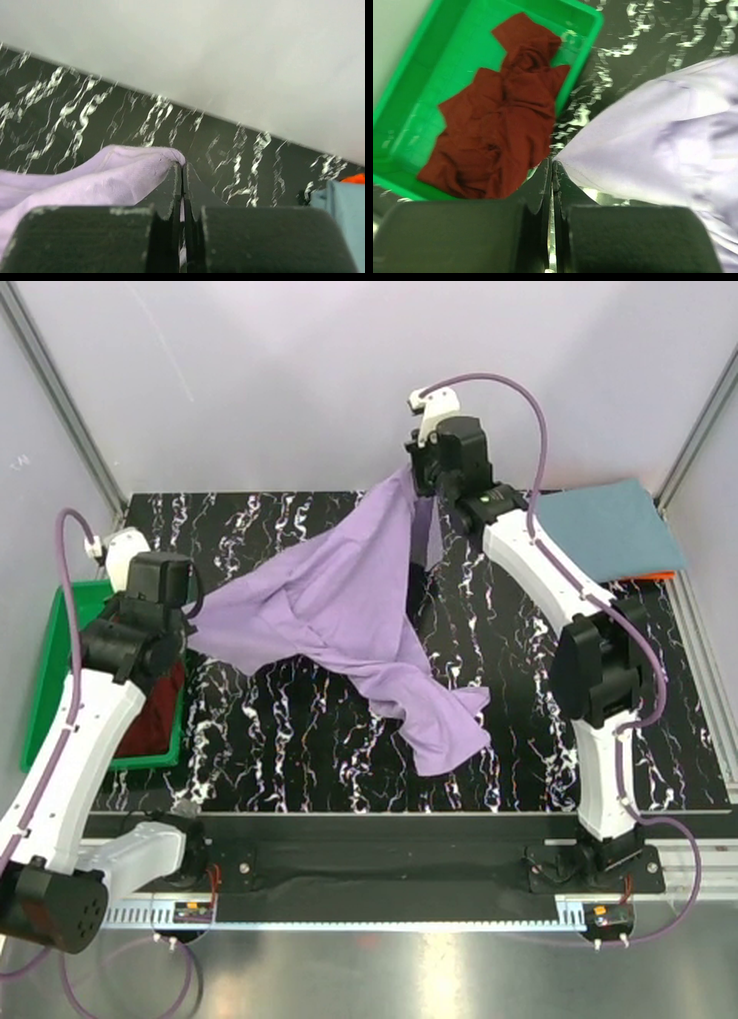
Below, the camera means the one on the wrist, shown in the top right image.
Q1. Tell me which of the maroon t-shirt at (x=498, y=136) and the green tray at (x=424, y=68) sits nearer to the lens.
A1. The maroon t-shirt

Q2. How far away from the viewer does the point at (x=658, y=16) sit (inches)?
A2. 15.7 in

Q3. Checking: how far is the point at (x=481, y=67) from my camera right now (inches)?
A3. 14.9 in

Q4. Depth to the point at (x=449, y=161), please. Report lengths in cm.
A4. 35.7 cm

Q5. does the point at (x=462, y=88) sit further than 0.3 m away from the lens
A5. Yep

